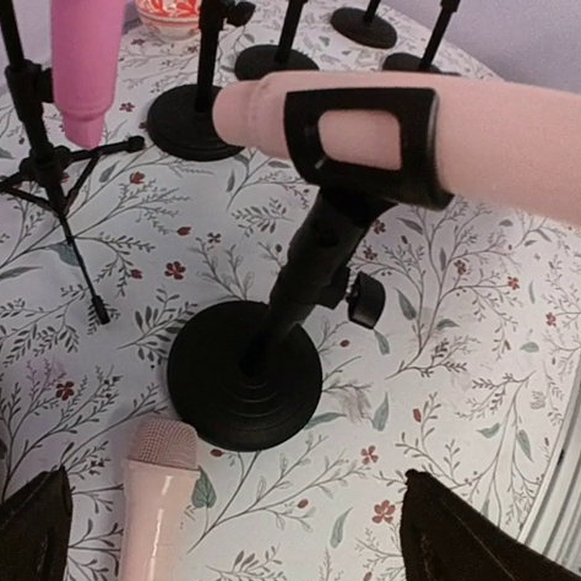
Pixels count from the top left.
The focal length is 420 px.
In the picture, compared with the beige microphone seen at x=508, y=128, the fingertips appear lower.
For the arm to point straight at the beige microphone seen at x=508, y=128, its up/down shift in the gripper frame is 8.7 cm up.
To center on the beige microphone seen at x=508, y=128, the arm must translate right.
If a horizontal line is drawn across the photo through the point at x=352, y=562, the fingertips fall above it.
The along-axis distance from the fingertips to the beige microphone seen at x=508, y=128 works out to 4.0 cm.
